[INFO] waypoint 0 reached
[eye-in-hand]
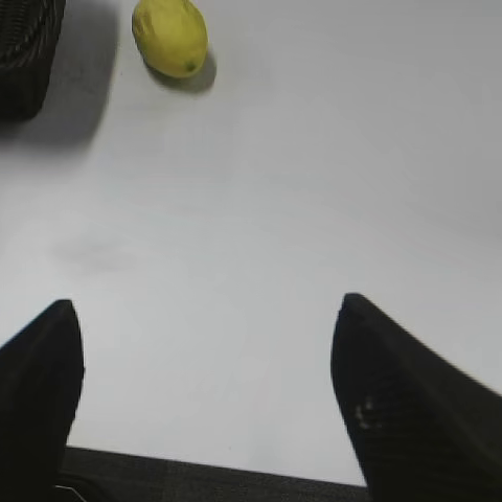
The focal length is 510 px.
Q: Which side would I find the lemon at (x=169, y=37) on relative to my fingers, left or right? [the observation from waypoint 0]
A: left
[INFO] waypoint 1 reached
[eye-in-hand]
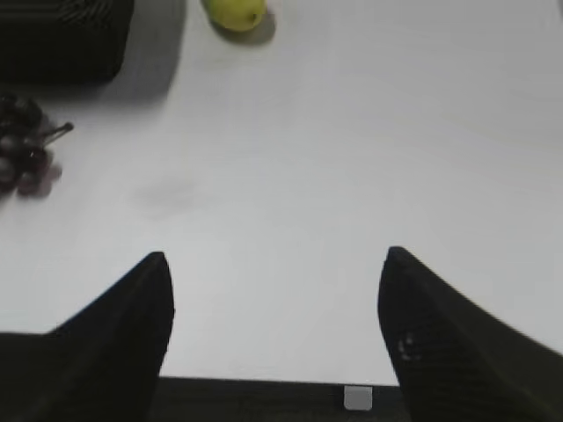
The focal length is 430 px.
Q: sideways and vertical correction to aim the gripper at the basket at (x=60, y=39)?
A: left 16.2 centimetres; up 4.4 centimetres
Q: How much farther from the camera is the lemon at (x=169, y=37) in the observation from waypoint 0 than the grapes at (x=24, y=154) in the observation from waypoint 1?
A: 8.0 centimetres
